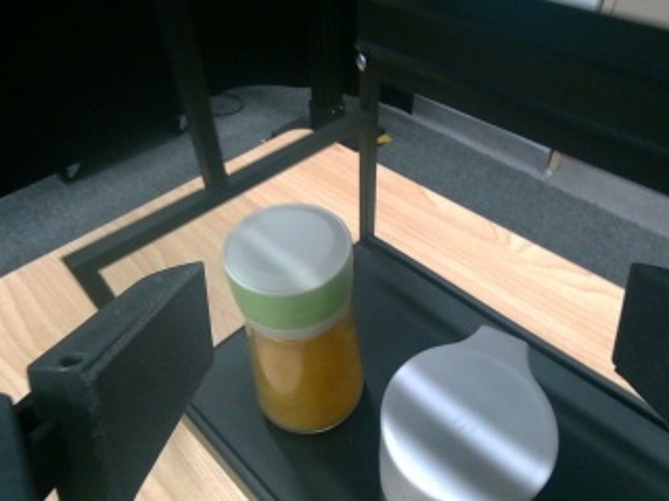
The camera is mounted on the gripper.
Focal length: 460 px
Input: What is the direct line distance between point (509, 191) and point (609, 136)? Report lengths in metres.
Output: approx 1.456 metres
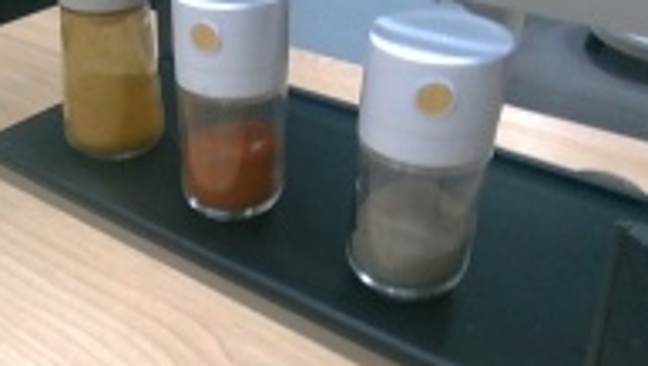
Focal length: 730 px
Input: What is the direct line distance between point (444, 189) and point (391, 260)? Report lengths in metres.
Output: approx 0.046 metres
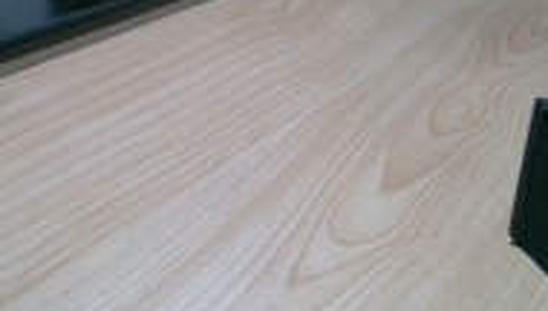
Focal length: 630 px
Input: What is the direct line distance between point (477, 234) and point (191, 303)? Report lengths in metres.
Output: approx 0.124 metres
